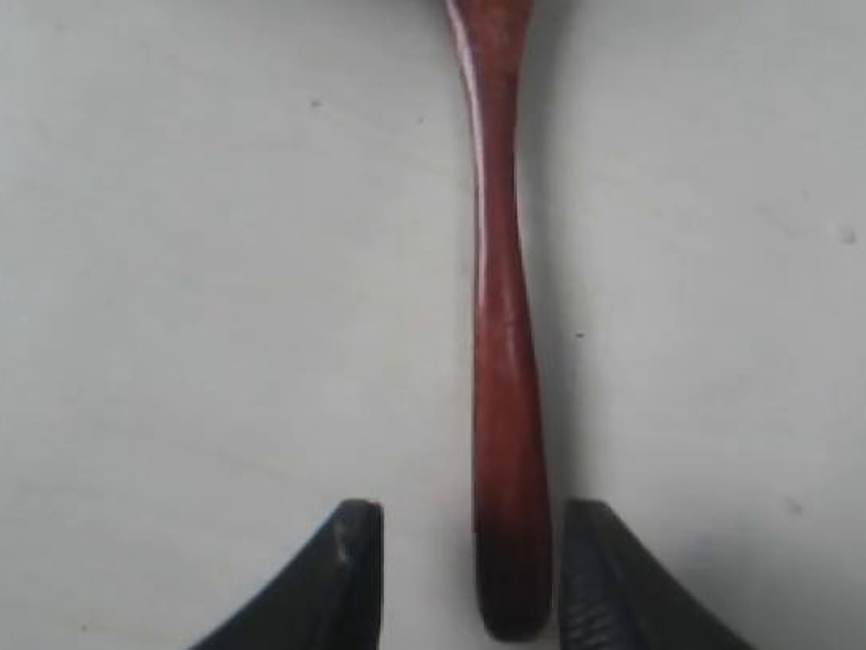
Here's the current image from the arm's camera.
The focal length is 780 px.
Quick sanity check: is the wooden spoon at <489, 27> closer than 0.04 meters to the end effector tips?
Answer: No
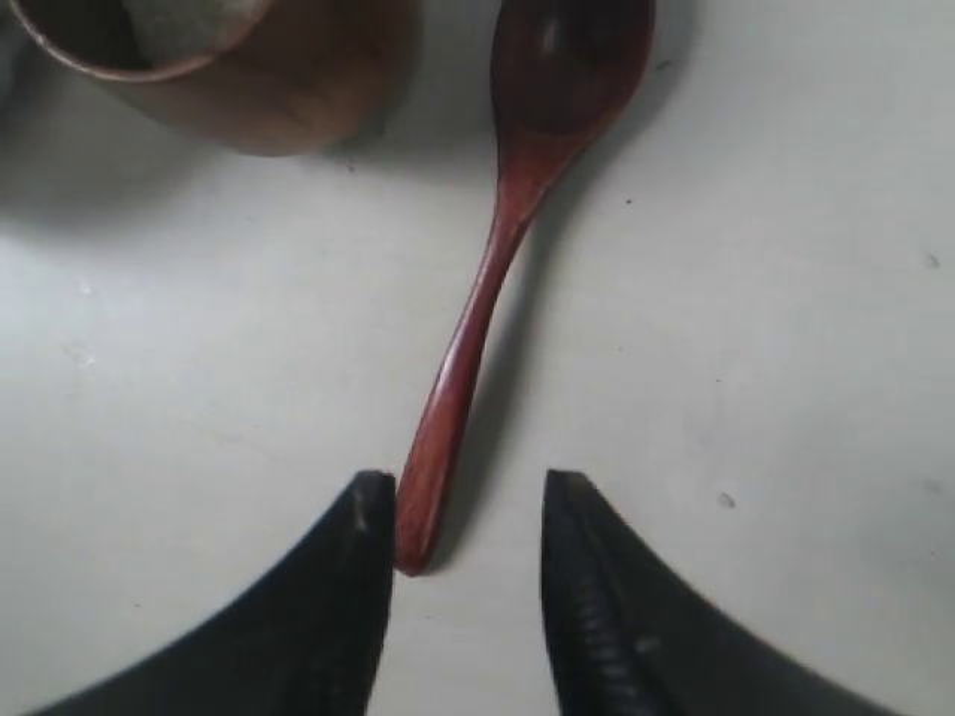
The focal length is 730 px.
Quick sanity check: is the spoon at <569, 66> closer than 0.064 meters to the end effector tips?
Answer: No
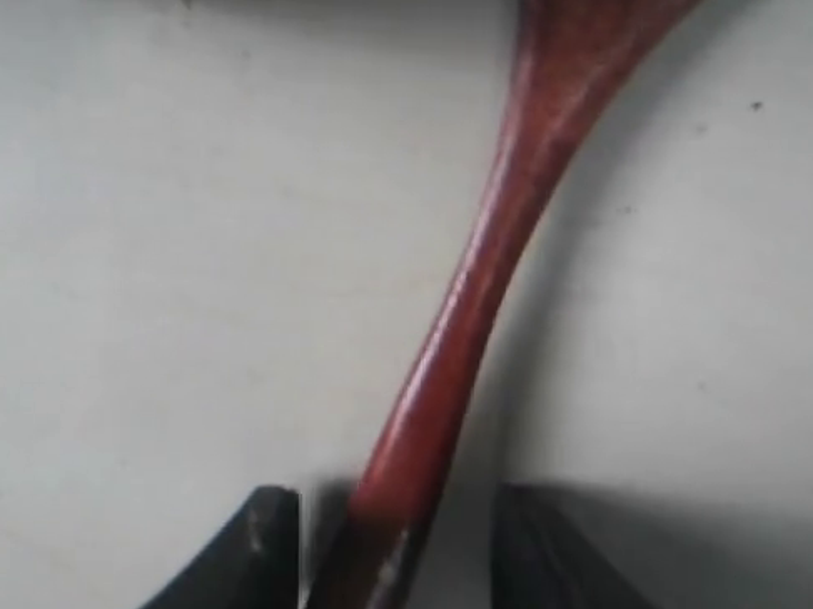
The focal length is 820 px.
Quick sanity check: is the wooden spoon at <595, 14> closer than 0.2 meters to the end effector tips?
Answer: Yes
